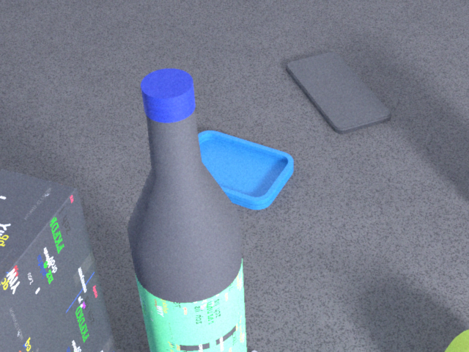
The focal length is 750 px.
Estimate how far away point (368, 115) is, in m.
0.878
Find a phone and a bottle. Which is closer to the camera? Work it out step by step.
Phone: at (338, 92), depth ≈ 91.4 cm
Bottle: at (185, 232), depth ≈ 47.2 cm
Comparison: 47.2 < 91.4
Closer to the camera: bottle
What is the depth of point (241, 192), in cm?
79.7
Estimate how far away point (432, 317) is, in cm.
67.0
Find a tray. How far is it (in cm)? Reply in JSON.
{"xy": [245, 169], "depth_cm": 82.4}
